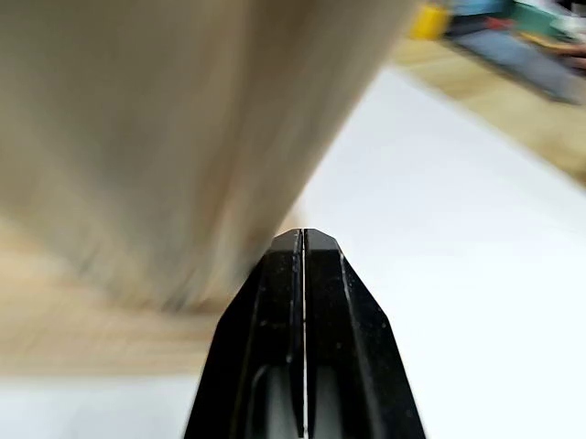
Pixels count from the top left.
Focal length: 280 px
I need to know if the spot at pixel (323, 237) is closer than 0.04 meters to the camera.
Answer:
No.
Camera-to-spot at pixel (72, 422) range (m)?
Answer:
0.095 meters.
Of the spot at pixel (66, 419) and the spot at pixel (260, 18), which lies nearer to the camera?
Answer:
The spot at pixel (260, 18).
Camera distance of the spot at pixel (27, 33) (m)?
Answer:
0.054 meters.
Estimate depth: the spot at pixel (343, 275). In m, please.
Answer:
0.068 meters.
